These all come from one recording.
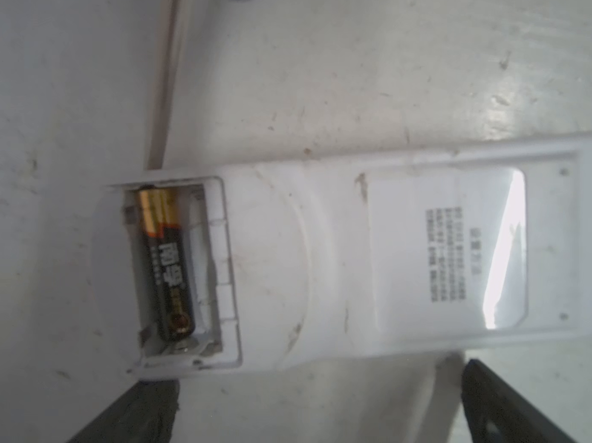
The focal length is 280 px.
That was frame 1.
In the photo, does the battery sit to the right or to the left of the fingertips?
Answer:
left
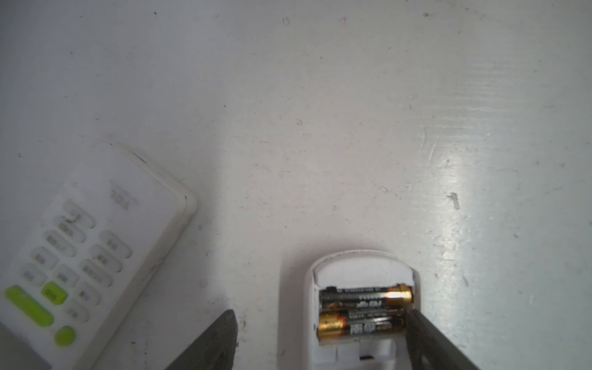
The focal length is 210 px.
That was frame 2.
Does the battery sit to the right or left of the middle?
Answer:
right
